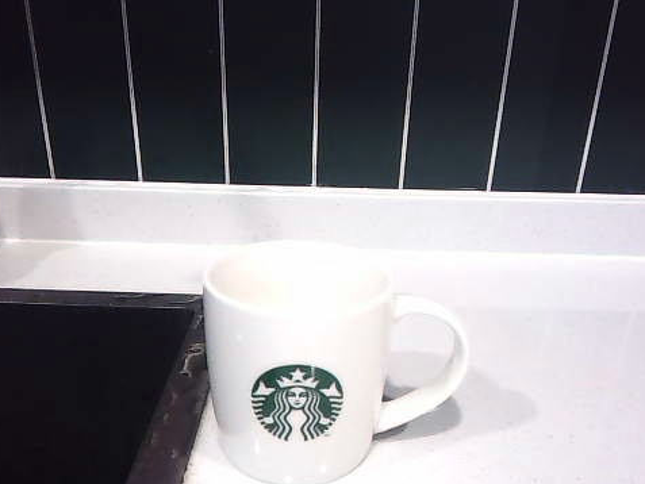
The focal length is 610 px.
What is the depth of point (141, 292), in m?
0.460
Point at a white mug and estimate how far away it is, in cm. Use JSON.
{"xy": [271, 285], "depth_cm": 31.3}
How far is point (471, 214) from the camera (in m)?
0.539
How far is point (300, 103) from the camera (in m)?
0.518
